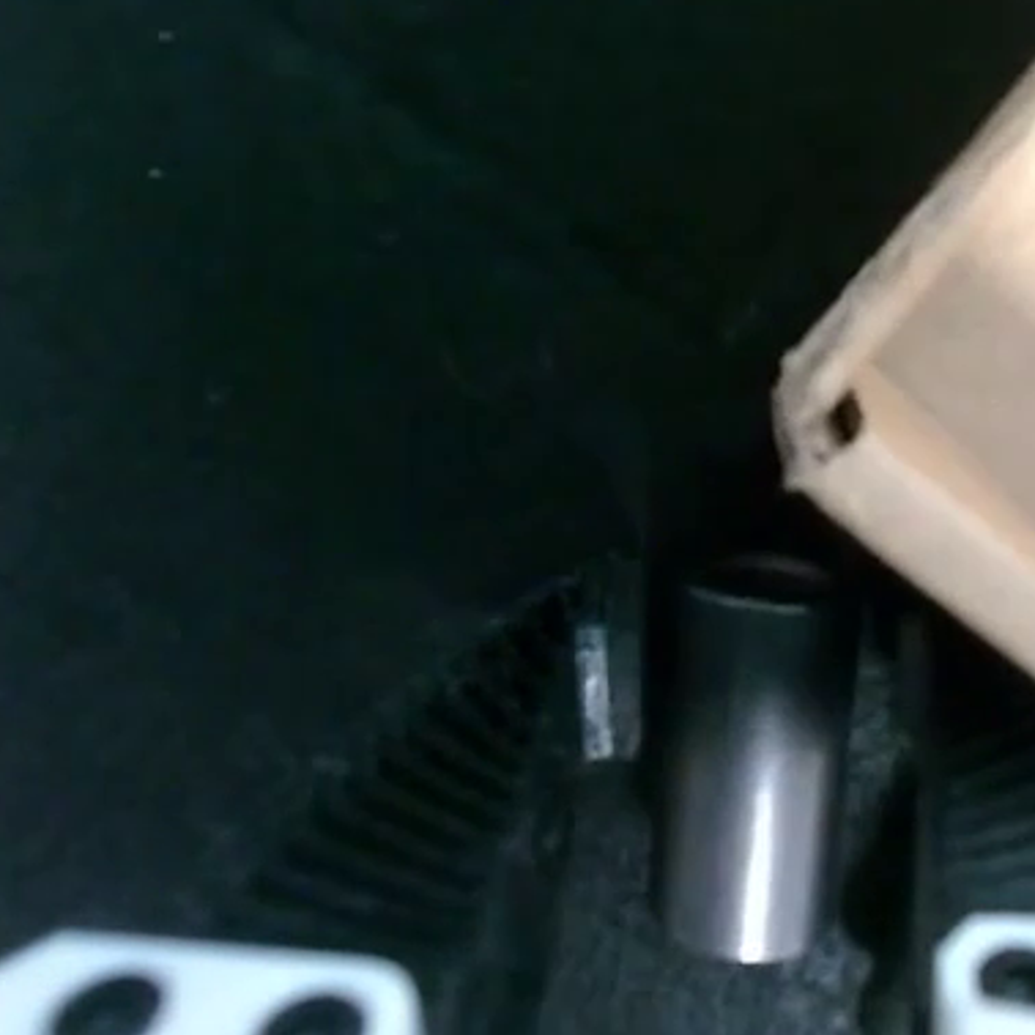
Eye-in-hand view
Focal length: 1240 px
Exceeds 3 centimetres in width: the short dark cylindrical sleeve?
No

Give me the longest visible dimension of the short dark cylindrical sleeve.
3.7 centimetres

